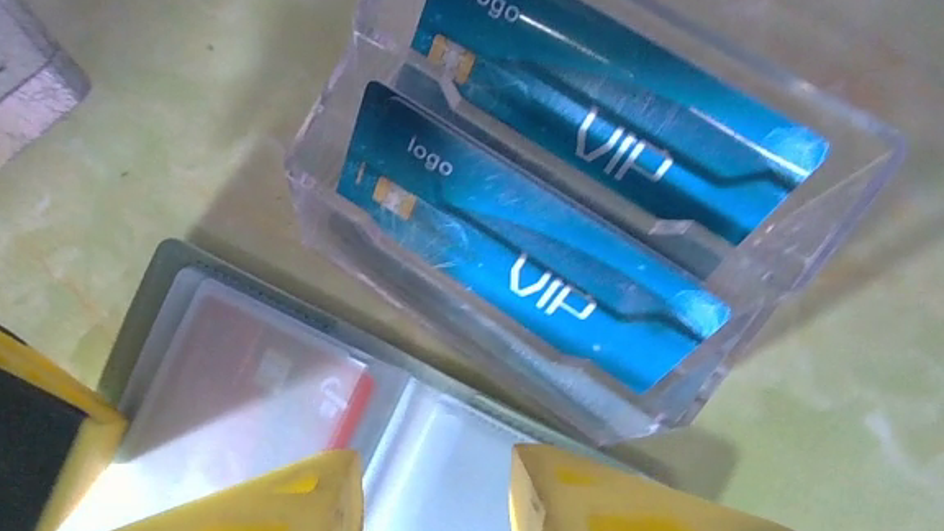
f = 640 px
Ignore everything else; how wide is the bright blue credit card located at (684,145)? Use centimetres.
3.0cm

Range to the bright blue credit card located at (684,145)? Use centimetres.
12.9cm

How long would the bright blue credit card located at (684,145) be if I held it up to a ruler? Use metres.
0.084m

